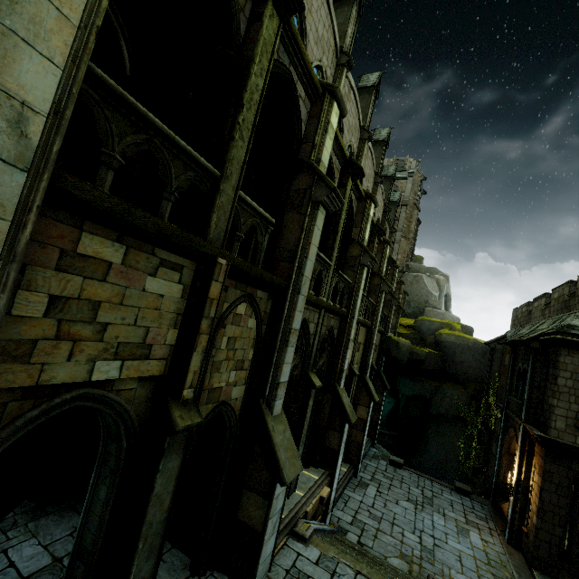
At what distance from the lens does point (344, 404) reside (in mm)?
11766

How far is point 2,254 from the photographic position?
2350 millimetres

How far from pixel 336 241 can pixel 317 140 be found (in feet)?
12.0

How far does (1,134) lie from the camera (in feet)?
7.18

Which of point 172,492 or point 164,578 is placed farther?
point 164,578

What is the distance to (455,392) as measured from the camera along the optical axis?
24.0 m

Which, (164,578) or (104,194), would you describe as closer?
(104,194)

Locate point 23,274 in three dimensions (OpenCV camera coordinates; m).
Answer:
(-2.59, -0.14, 2.81)

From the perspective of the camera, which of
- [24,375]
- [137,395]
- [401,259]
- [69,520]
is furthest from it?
[401,259]

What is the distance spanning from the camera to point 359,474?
17156 mm

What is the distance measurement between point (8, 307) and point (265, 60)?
5655mm

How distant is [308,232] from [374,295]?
11.9 metres

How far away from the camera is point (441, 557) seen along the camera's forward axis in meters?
11.7

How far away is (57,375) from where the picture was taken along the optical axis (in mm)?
3211

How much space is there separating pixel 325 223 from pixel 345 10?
1379cm

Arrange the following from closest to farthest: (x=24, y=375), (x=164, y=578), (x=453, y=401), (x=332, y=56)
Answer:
1. (x=24, y=375)
2. (x=164, y=578)
3. (x=332, y=56)
4. (x=453, y=401)

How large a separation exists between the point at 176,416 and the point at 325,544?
694cm

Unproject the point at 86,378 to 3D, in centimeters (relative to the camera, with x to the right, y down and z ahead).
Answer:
(-245, 107, 349)

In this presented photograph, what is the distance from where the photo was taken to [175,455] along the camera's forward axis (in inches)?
179

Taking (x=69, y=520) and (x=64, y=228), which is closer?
(x=64, y=228)

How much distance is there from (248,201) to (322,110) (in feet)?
13.3

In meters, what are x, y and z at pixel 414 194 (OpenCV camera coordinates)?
(17.43, -13.28, 40.28)

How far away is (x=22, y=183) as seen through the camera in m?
2.34
